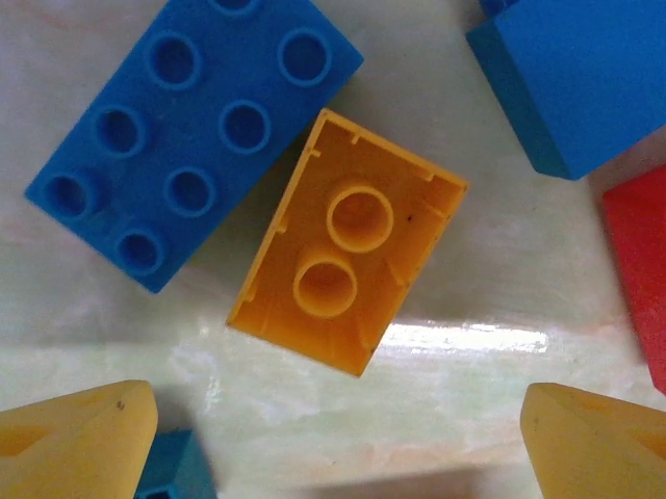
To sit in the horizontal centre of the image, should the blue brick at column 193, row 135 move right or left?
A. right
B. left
A
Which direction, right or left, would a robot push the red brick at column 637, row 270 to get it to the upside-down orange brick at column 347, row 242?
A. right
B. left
B
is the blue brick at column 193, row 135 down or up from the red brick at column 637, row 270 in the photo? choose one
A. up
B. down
A
